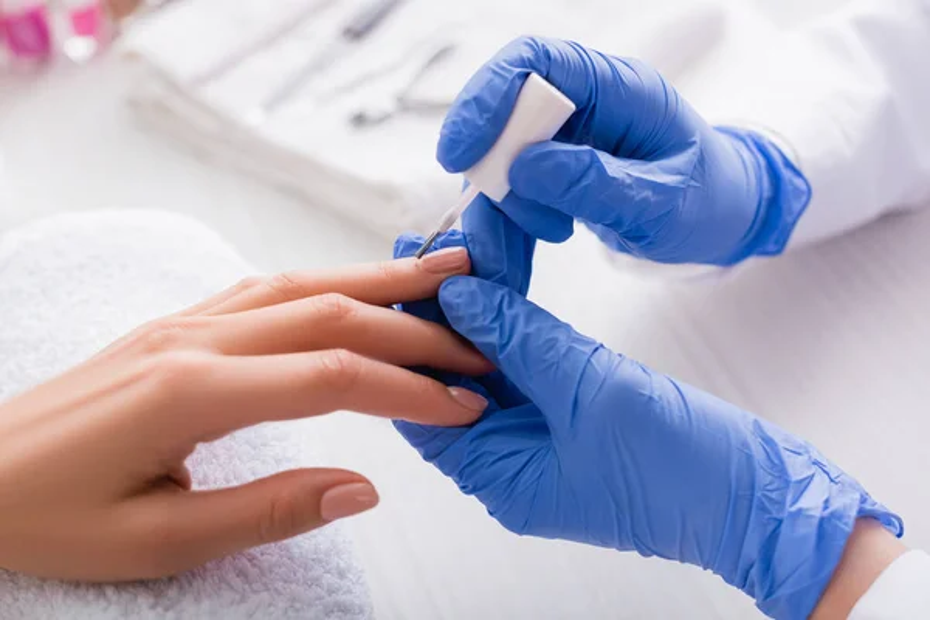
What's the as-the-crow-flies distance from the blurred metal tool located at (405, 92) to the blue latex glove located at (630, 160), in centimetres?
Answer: approx 20.2 centimeters
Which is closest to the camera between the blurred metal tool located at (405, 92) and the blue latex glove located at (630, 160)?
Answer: The nearer one is the blue latex glove.
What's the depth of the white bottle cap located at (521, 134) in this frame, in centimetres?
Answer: It's 51.1 centimeters away.
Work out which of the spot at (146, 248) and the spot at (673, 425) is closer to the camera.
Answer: It's the spot at (673, 425).
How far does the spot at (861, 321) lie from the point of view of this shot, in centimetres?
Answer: Approximately 63.8 centimeters.
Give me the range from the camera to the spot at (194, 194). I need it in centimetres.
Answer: 74.5 centimeters.
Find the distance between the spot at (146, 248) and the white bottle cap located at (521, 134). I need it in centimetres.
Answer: Roughly 18.0 centimeters.
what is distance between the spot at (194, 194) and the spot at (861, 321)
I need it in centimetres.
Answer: ~33.9 centimeters
